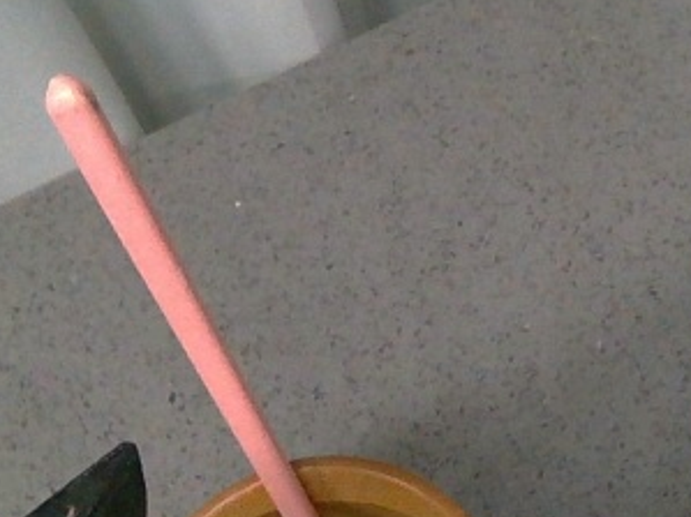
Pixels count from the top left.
[request] Between the point at 112,310 and the point at 276,68, which is further from where the shot was taken? Format: JSON
[reply] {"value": "point at 276,68"}
[request] Estimate depth: the point at 1,181. [centimeters] Format: JSON
[reply] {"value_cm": 42.9}
[request] What's the depth to the point at 426,229 (centimeters)? Format: JSON
[reply] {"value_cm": 38.1}
[request] How far does the point at 179,111 sit from the point at 255,121 (centimeters)? Format: JSON
[reply] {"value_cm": 6.6}
[request] What's the z-distance of the point at 179,111 from the camera (centimeters)? Format: JSON
[reply] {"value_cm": 48.1}
[request] Depth estimate for the point at 105,252, please. [centimeters] Format: JSON
[reply] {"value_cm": 41.1}
